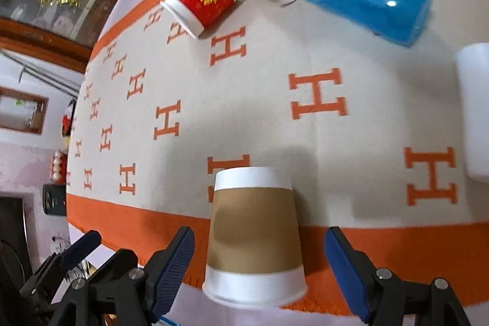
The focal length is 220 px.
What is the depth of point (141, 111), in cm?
26.2
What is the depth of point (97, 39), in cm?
85.3
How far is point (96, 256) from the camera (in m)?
0.31
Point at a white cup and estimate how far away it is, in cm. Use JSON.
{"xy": [247, 275], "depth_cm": 11.2}
